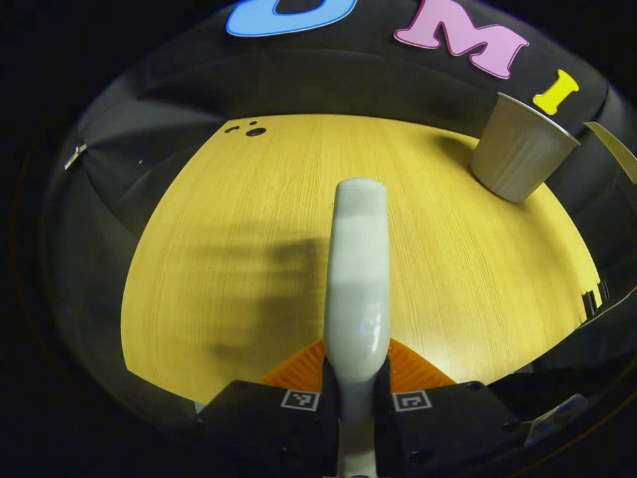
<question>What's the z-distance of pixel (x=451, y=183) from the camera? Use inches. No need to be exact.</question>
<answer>13</answer>
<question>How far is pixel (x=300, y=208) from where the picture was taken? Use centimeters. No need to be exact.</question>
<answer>31</answer>
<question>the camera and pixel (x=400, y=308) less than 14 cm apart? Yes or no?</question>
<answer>no</answer>
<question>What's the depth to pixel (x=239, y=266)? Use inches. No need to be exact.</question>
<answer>10</answer>
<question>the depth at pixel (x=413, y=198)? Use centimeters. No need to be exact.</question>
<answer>32</answer>
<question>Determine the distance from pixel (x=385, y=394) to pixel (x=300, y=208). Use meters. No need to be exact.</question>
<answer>0.28</answer>
